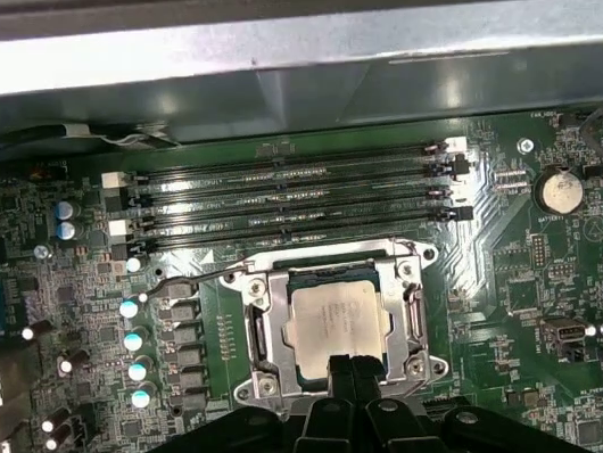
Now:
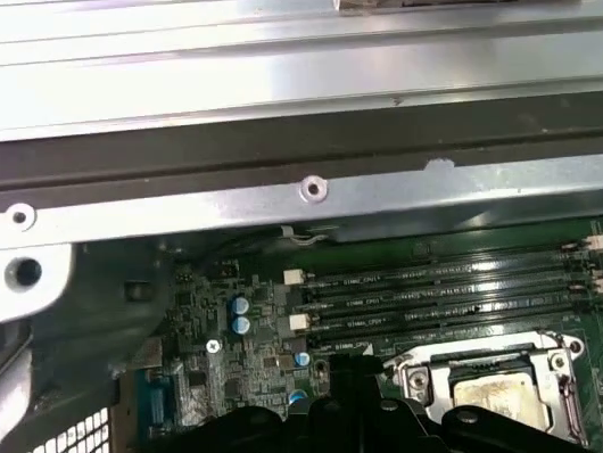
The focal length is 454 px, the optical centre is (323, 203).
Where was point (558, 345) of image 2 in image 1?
[409, 252]
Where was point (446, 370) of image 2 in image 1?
[285, 277]
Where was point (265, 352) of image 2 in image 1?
[99, 257]
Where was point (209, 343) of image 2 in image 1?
[37, 248]
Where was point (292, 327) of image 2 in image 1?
[116, 232]
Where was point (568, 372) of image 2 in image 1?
[416, 280]
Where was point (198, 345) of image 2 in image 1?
[27, 251]
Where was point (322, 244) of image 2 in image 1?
[154, 144]
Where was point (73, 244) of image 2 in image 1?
out of view
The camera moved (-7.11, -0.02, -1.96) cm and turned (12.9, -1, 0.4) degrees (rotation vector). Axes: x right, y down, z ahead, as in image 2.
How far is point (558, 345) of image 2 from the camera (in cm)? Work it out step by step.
In image 1: (409, 252)
Lens distortion: small
Corrected for the turn = (409, 252) rotated by (-12.9, 1, -0.4) degrees = (423, 360)
Parallax in x = 423 - 558 = -135 px
Pixels from centre = 423 - 323 = 100 px
Depth = (focal length * move right - pixels from centre * move ahead) / parallax = (454 * (-7.11) - 100 * (-1.96)) / (-135) = (-3227.94 - (-196)) / (-135) = -3031.94 / (-135) = 22.5 cm
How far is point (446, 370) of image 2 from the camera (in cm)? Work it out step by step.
In image 1: (285, 277)
Lens distortion: small
Corrected for the turn = (285, 277) rotated by (-12.9, 1, -0.4) degrees = (292, 388)
Parallax in x = 292 - 446 = -154 px
Pixels from centre = 292 - 323 = -31 px
Depth = (focal length * move right - pixels from centre * move ahead) / parallax = (454 * (-7.11) - (-31) * (-1.96)) / (-154) = (-3227.94 - 60.76) / (-154) = -3288.7 / (-154) = 21.4 cm
